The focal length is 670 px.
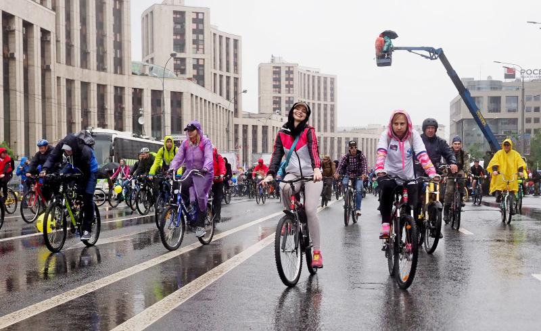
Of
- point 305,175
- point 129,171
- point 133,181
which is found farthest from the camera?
point 129,171

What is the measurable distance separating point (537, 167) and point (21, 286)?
7526 centimetres

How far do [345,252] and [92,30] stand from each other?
68.6 meters

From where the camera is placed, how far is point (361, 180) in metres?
14.7

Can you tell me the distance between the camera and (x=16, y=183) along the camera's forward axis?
28969 millimetres

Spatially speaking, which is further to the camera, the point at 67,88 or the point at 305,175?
the point at 67,88

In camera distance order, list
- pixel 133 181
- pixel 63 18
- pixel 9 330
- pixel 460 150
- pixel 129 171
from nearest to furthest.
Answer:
pixel 9 330, pixel 460 150, pixel 133 181, pixel 129 171, pixel 63 18

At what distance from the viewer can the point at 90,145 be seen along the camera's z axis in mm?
9398

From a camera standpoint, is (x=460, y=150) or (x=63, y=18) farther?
(x=63, y=18)

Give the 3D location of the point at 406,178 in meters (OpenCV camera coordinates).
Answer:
(1.37, 0.13, 6.80)

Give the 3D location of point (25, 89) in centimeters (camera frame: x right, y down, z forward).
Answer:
(-1858, -577, 5116)

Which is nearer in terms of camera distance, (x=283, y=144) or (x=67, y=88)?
(x=283, y=144)

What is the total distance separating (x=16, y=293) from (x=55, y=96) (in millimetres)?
54824

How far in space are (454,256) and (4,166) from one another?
11438mm

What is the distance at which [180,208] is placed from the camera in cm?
941

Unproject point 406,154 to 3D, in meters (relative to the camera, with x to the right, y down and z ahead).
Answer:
(1.43, -0.12, 7.13)

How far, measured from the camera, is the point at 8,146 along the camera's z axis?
45.0 meters

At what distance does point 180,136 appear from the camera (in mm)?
46625

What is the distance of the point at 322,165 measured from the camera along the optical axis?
1852 cm

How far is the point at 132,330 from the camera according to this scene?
4.64 metres

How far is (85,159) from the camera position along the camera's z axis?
366 inches

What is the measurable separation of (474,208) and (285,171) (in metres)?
15.0

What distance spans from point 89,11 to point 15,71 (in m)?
26.4
